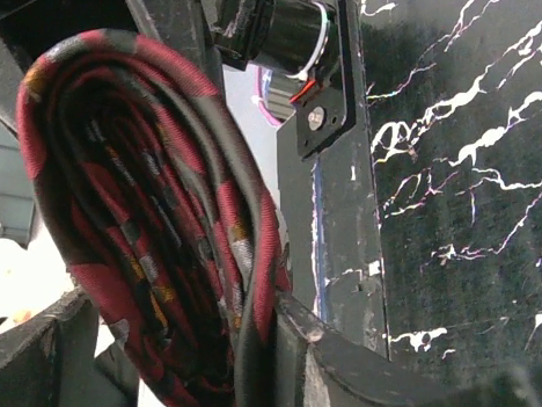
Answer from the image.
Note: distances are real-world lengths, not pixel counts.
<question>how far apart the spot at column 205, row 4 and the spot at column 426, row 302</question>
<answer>25.6 centimeters.</answer>
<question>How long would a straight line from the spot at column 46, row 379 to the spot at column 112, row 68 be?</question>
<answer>6.6 centimeters.</answer>
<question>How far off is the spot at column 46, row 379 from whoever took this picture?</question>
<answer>9.7 centimeters.</answer>
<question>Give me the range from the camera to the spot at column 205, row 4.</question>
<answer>37.4 centimeters.</answer>
